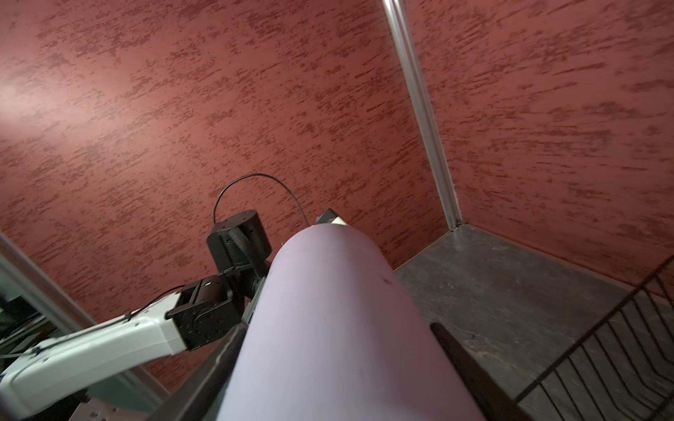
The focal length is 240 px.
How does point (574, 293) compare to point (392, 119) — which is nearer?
point (574, 293)

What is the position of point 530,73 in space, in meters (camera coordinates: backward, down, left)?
(-0.426, -0.221, -0.357)

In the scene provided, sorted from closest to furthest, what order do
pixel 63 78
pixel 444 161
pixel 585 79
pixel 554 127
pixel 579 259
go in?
pixel 585 79
pixel 554 127
pixel 63 78
pixel 579 259
pixel 444 161

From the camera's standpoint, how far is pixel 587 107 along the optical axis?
14.95 inches

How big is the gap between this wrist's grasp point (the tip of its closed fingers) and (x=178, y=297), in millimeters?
303

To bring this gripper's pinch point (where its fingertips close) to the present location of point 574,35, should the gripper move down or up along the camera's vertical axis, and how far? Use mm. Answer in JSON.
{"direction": "up", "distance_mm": 286}

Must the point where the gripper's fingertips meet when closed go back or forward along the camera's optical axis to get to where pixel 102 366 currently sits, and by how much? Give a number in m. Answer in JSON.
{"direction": "forward", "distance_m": 0.184}

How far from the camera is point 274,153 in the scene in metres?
0.617

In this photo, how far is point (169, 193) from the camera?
22.22 inches

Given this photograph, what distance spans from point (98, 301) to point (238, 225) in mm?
555

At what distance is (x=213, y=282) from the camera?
1.075ft

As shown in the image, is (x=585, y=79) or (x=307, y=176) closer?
(x=585, y=79)

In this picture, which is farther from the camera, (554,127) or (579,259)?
(579,259)

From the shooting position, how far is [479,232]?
719 mm

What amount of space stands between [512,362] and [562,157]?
36.8 cm

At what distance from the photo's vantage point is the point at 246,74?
56.2 centimetres

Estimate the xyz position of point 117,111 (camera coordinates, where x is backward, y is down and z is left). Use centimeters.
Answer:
(-50.3, -18.6, 45.8)

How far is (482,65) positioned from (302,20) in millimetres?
422

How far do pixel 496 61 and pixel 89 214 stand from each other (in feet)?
3.003

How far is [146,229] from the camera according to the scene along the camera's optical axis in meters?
0.565

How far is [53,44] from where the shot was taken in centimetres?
45.3

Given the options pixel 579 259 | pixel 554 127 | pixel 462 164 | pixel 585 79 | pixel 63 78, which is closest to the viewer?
pixel 585 79

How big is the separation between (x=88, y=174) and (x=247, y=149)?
1.093 feet

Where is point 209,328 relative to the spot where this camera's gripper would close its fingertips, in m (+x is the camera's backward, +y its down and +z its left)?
(-0.202, 0.095, 0.153)

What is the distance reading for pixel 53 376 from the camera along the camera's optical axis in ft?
0.873

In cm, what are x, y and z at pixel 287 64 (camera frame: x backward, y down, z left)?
(-58.3, -32.3, 11.2)

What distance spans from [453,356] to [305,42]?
0.671m
